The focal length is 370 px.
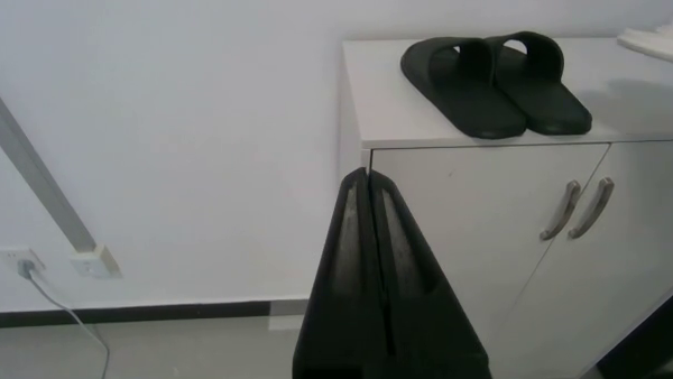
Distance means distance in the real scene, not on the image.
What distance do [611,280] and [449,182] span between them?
0.315 metres

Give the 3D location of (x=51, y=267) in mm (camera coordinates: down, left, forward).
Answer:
(155, 568, 722)

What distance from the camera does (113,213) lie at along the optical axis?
0.644 meters

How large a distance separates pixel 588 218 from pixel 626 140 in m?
0.088

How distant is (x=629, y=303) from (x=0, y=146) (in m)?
0.926

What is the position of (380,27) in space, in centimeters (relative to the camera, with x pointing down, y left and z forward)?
(-21.4, -5.8, 48.8)

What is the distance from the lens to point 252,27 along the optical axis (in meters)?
0.473

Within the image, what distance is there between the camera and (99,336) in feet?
2.689

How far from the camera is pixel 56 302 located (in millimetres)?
780

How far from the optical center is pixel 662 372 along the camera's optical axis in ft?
2.205

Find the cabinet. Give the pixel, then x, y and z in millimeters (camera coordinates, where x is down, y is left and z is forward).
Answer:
[485, 215], at (26, -148, 366)

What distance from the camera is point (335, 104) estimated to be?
54.4cm

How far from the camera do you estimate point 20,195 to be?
0.607 m

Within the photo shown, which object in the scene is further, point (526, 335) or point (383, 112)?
point (526, 335)

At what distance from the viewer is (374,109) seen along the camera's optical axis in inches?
13.14

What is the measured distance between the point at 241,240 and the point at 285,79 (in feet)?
1.108

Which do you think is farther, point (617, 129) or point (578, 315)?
point (578, 315)

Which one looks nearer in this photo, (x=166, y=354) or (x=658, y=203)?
(x=658, y=203)
